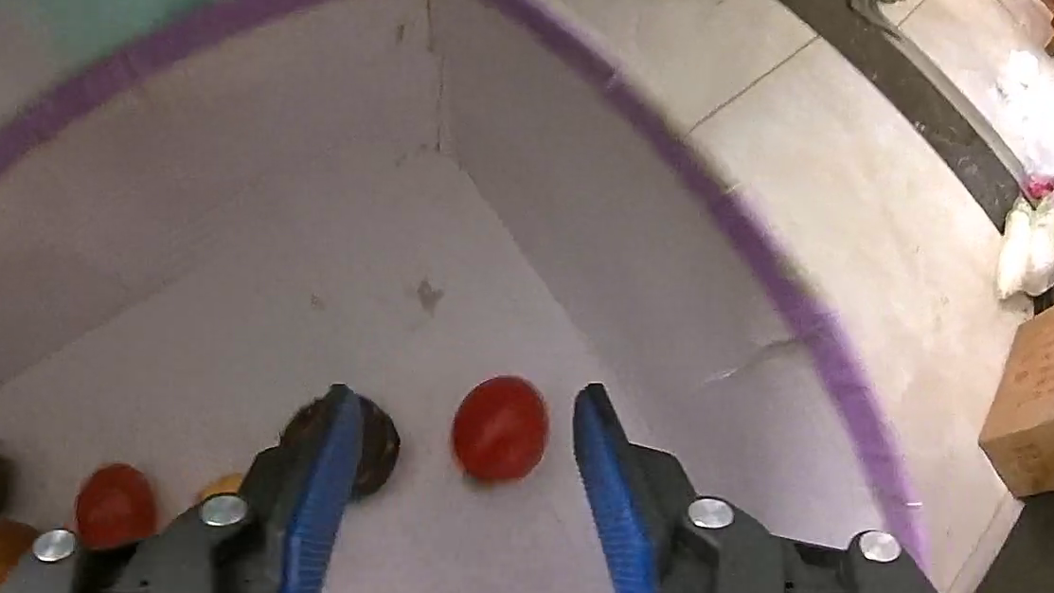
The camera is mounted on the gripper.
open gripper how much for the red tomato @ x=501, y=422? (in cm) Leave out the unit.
3.3
